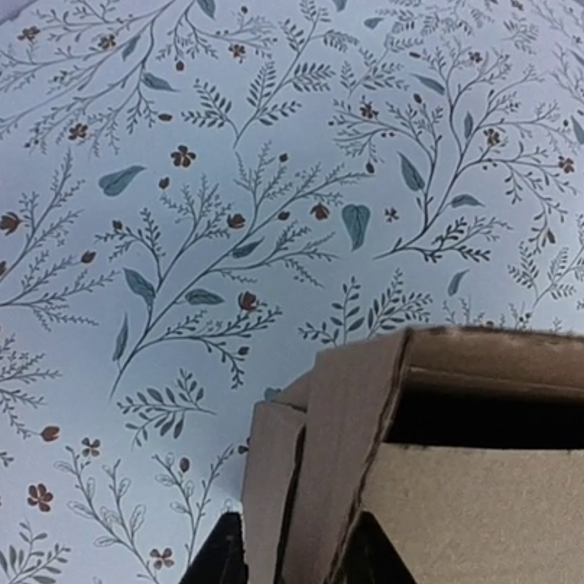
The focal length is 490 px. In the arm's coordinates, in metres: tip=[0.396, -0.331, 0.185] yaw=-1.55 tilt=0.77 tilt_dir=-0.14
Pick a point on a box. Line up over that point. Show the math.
Box: at (558, 483)
Where the gripper would land: (297, 536)
Gap right in the image ≈ 0.061 m
Gap up in the image ≈ 0.007 m
Image right, in the arm's axes = (cos(yaw), sin(yaw)) = (cos(-1.55), sin(-1.55)) = (0.021, -1.000)
Image up, in the arm's axes = (-sin(yaw), cos(yaw)) = (1.000, 0.021)
Move = gap right × image right + gap up × image up = 0.061 × (0.021, -1.000) + 0.007 × (1.000, 0.021) = (0.008, -0.061) m
New position = tip + move = (0.396, -0.331) + (0.008, -0.061) = (0.404, -0.392) m
Distance to move = √(0.008² + (-0.061)²) = 0.062 m
Lined up before moving (within 0.02 m)? 0.062 ≥ 0.02, so no
